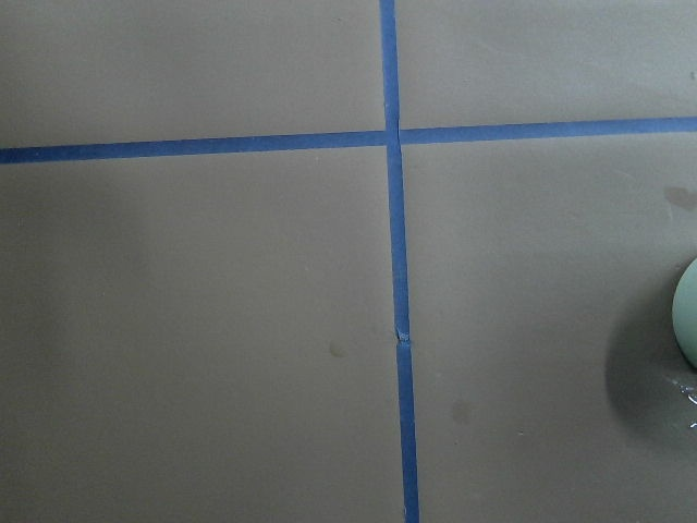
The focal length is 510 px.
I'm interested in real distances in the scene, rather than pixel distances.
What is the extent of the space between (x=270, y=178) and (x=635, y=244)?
247mm

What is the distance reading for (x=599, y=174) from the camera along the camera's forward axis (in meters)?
0.337

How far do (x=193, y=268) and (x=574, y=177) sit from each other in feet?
0.850

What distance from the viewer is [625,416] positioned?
34.3cm

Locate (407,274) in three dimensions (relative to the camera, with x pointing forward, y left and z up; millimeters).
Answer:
(336, -39, -6)

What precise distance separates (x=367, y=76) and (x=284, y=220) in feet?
0.356

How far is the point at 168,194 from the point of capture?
330mm

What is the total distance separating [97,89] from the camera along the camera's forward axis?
1.071 feet

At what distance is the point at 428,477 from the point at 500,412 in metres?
0.065

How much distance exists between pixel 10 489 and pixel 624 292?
0.430m

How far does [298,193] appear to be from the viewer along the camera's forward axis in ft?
1.091

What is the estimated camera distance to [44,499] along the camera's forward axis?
334 mm

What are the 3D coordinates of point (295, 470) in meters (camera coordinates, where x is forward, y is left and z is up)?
(0.338, 0.036, -0.137)

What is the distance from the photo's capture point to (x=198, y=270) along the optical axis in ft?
1.090

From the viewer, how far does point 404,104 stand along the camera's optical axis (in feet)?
1.090

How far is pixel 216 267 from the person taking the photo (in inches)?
13.09

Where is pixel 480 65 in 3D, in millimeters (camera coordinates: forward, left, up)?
(333, -87, 130)

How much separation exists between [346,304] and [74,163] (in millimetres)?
199
